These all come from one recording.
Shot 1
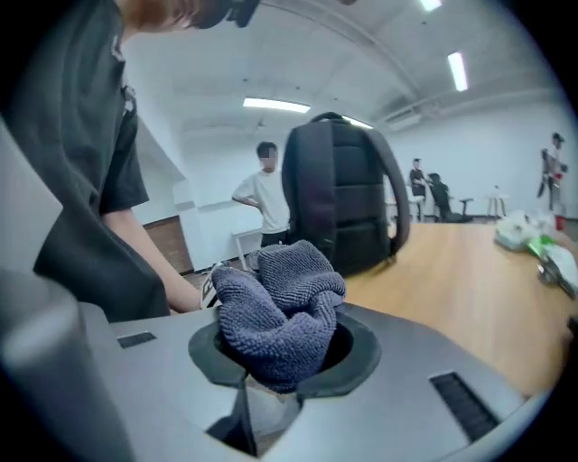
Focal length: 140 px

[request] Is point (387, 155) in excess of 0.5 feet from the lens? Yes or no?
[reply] yes
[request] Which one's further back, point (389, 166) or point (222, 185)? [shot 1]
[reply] point (222, 185)
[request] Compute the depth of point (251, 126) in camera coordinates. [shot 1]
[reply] approximately 9.4 feet
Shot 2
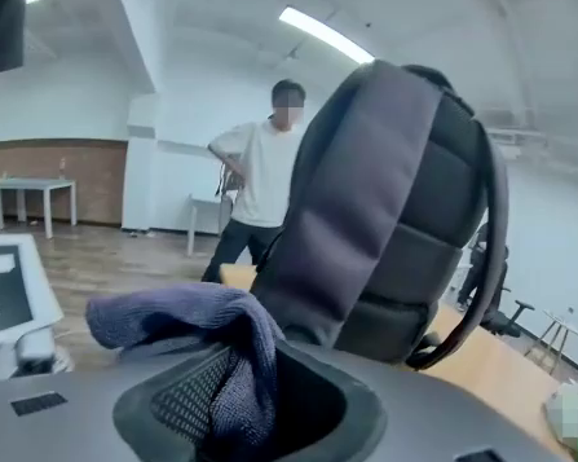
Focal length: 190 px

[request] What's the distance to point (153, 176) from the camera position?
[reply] approximately 8.3 feet
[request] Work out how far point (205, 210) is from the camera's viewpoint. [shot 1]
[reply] approximately 9.4 feet
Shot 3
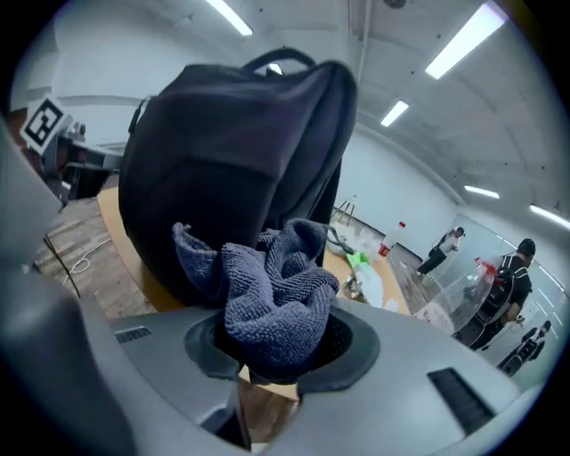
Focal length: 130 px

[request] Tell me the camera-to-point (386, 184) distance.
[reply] approximately 11.5 feet
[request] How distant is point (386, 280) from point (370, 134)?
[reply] approximately 15.2 feet
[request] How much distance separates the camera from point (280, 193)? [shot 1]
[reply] approximately 4.1 feet
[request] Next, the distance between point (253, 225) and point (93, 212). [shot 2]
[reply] approximately 10.2 feet
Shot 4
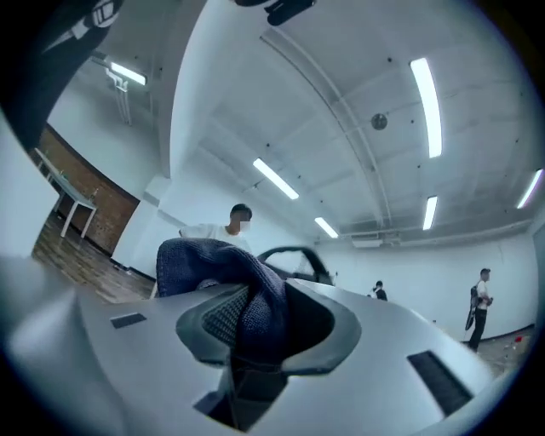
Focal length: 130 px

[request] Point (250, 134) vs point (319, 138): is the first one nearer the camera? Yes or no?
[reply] no
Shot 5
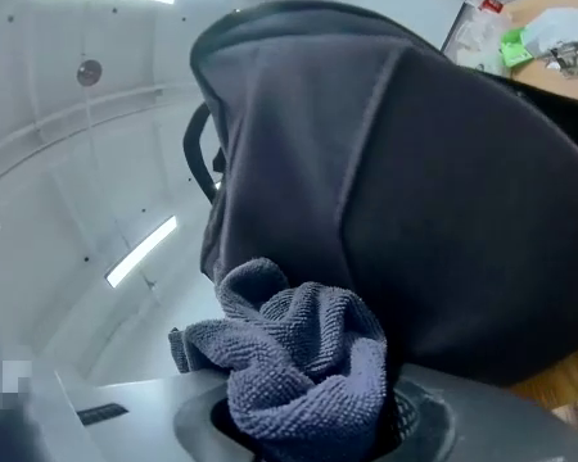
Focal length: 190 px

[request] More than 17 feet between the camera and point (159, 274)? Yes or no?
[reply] no
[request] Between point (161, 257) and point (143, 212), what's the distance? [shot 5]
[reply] approximately 3.1 feet
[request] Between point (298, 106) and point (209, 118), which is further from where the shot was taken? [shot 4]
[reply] point (209, 118)
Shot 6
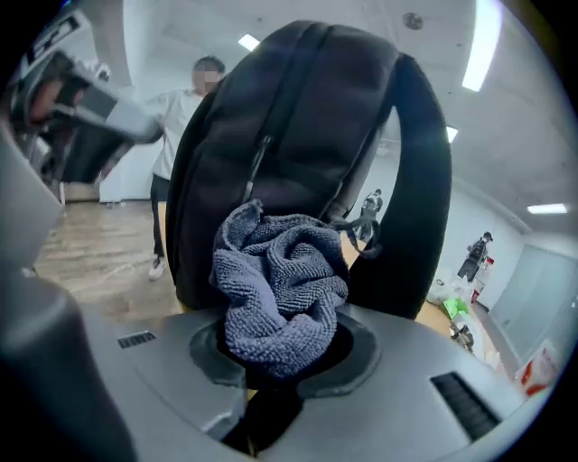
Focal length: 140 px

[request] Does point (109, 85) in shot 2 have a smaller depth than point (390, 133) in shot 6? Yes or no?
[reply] yes
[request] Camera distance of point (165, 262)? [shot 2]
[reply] approximately 6.4 feet
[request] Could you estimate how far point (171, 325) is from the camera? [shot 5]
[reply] approximately 9.2 feet
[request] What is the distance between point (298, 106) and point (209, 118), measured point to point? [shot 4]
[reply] approximately 5.9 feet
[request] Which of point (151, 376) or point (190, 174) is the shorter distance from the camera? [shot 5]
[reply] point (151, 376)
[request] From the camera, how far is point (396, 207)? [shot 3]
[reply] approximately 11.6 feet
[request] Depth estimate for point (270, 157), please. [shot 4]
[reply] approximately 9.2 feet
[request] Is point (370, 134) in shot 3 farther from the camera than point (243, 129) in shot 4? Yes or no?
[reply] yes
